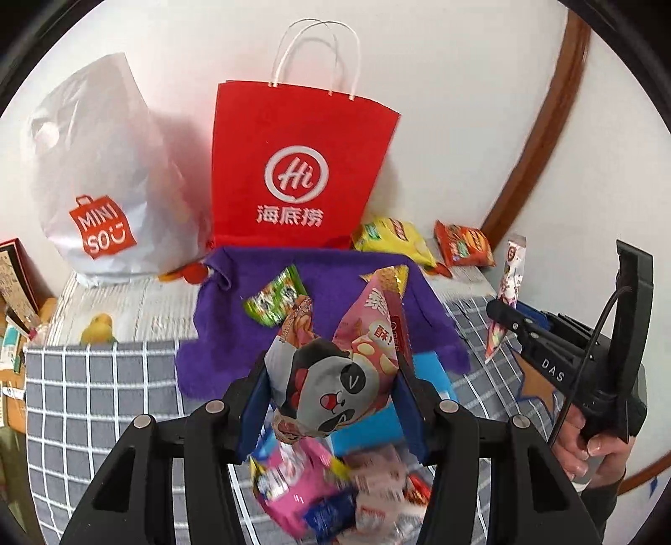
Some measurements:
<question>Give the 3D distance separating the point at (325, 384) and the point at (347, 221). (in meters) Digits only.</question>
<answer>0.33</answer>
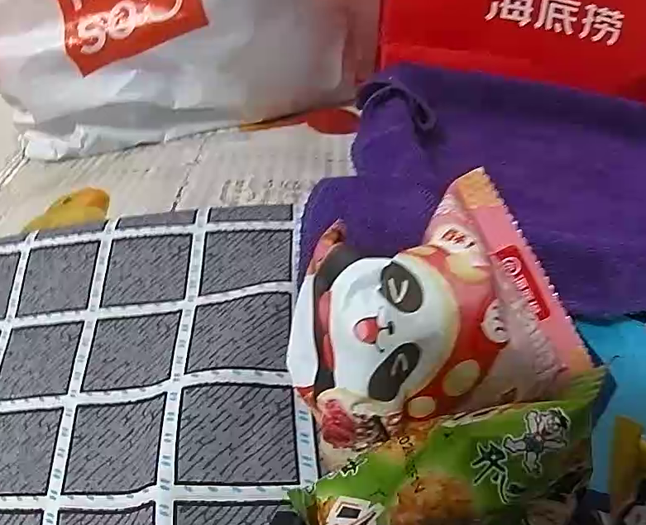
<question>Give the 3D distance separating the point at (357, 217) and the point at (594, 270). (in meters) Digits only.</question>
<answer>0.09</answer>
